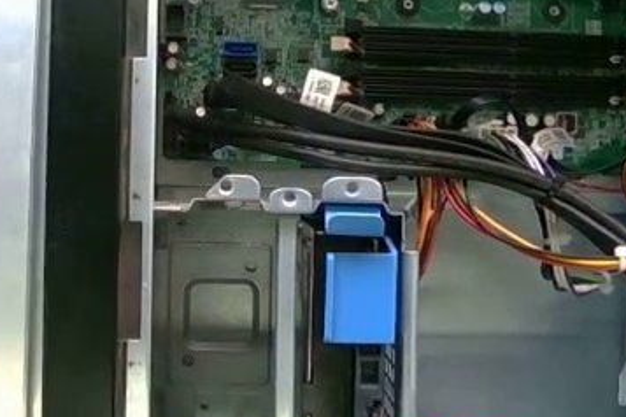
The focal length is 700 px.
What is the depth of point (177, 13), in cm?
33.1
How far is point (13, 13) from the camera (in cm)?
34.7
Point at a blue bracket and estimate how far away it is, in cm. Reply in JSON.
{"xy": [363, 279], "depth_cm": 20.1}
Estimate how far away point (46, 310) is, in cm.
17.9
